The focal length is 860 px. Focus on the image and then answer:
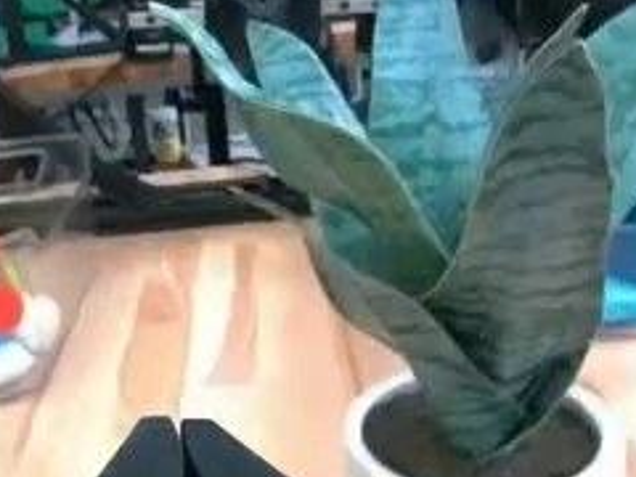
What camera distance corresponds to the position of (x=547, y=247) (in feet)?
0.798

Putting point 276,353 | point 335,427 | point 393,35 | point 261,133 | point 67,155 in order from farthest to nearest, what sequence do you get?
1. point 67,155
2. point 276,353
3. point 335,427
4. point 393,35
5. point 261,133

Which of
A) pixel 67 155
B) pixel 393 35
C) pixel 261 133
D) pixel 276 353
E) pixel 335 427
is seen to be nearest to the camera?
pixel 261 133

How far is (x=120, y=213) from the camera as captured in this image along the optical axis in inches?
30.25

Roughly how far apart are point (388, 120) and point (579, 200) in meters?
0.091

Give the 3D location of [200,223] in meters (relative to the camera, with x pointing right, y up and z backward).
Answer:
(-0.105, 0.013, -0.772)

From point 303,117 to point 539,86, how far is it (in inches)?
2.32

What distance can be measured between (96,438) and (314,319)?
0.180m

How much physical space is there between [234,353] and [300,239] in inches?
7.72

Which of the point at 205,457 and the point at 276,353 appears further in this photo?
the point at 276,353

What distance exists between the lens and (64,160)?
0.729 m

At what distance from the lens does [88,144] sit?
0.716 meters

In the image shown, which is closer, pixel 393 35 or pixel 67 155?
pixel 393 35

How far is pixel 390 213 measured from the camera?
0.841ft

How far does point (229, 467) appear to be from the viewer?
89mm

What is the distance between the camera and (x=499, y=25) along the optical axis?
4.264 m

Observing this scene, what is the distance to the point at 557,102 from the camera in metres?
0.209

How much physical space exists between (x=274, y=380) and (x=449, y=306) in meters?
0.258

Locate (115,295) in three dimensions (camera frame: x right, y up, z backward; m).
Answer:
(-0.152, -0.042, -0.642)

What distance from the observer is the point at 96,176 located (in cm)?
75.2

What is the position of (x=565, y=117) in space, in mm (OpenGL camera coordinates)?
(52, 26, -211)

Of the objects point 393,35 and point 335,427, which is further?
point 335,427

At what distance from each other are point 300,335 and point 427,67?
0.930 feet
